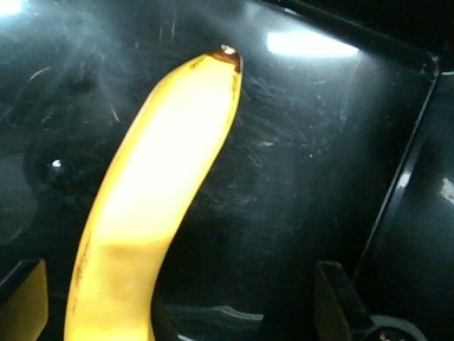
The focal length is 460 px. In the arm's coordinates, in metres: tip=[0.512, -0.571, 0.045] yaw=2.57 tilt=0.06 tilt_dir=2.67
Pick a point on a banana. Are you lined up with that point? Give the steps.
Banana: pixel (173, 142)
Where the gripper would land: (180, 239)
Error right in the picture ~ -0.001 m
Error up in the picture ~ 0.052 m
Picture right, in the arm's axes = (cos(yaw), sin(yaw)) = (cos(2.57), sin(2.57)) = (-0.841, 0.541)
Picture up, in the arm's axes = (-sin(yaw), cos(yaw)) = (-0.541, -0.841)
Move = error right * picture right + error up * picture up = -0.001 * (-0.841, 0.541) + 0.052 * (-0.541, -0.841) = (-0.027, -0.044) m
Target = tip + move = (0.512, -0.571) + (-0.027, -0.044) = (0.485, -0.615) m
Length of the move = sqrt((-0.027)**2 + (-0.044)**2) = 0.052 m
Lined up (within 0.02 m)? 0.052 >= 0.02, so no
